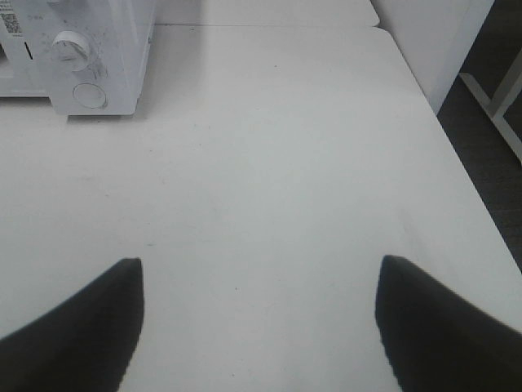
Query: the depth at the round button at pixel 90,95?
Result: 19 inches
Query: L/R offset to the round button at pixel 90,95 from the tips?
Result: 7 inches to the left
